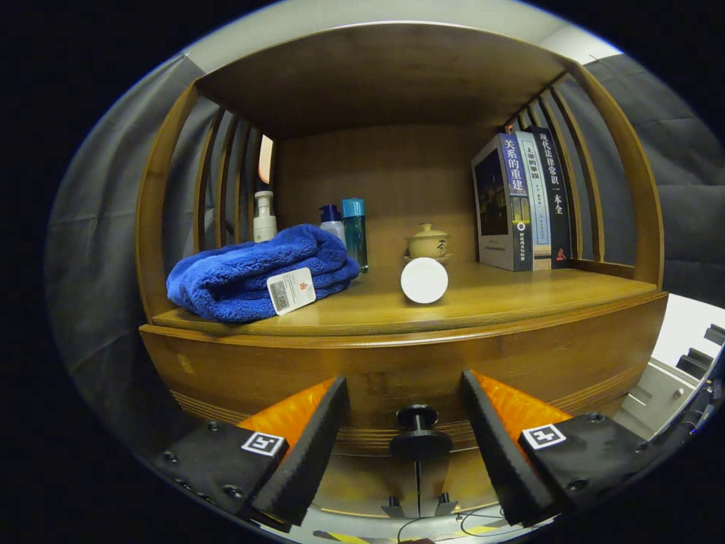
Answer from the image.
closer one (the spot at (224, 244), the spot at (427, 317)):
the spot at (427, 317)
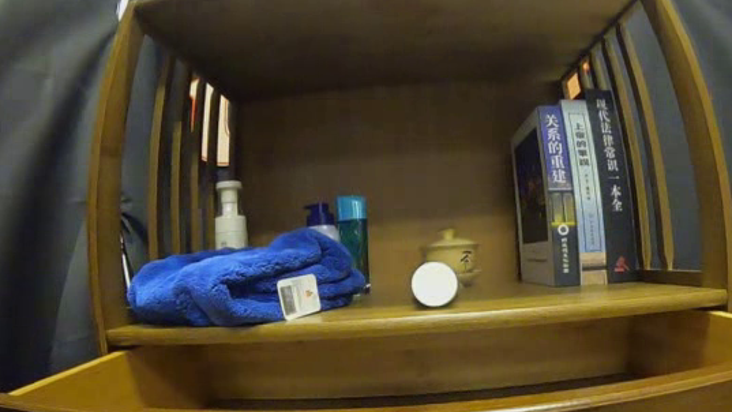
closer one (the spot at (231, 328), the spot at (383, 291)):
the spot at (231, 328)
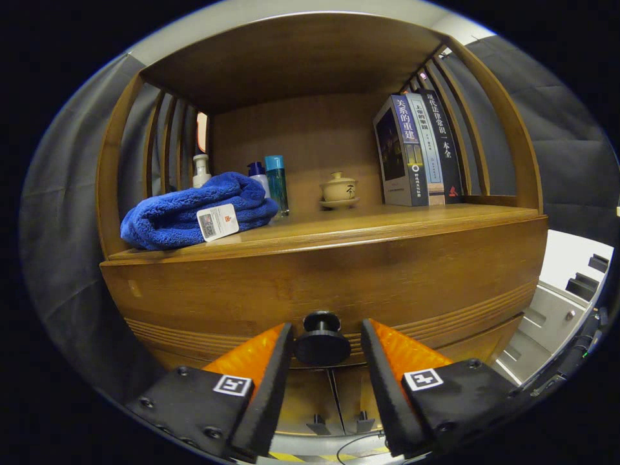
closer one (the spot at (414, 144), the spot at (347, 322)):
the spot at (347, 322)
